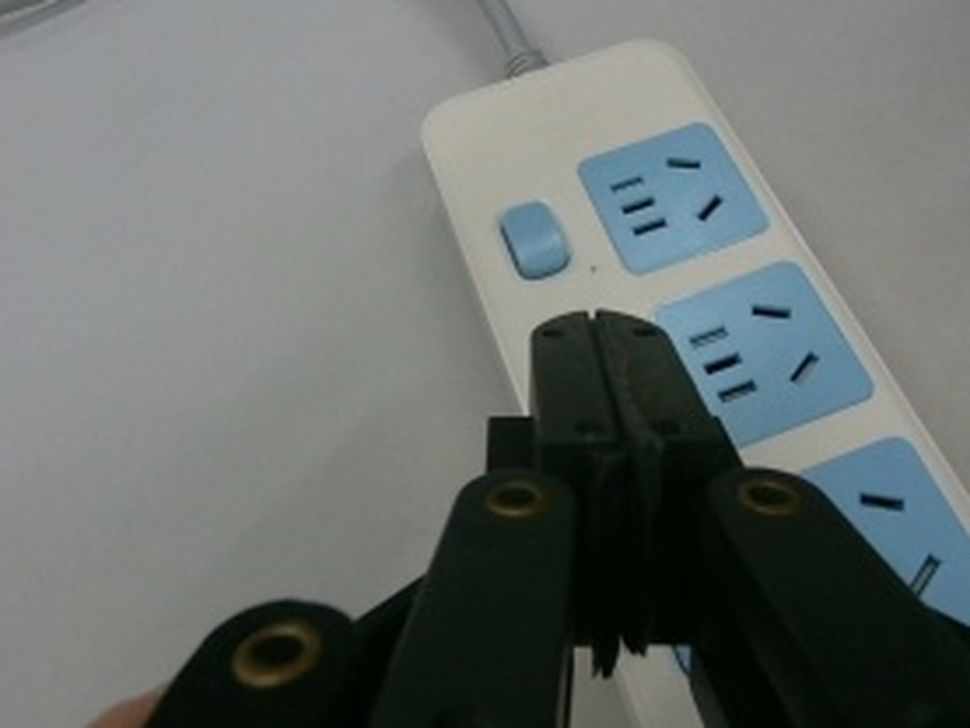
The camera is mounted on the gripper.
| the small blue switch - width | 0.5 inches |
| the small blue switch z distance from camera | 6.7 inches |
